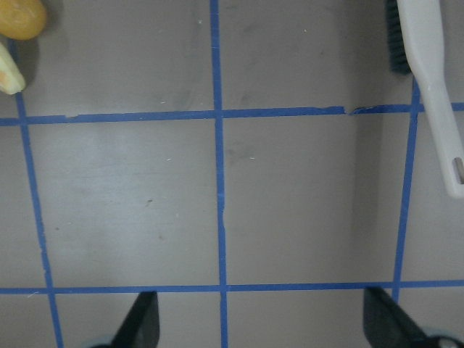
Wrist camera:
What is the fingertip distance to the brush handle located at (419, 14)? No need to be exact. Tell me briefly.
=> Around 33cm to the brush handle located at (419, 14).
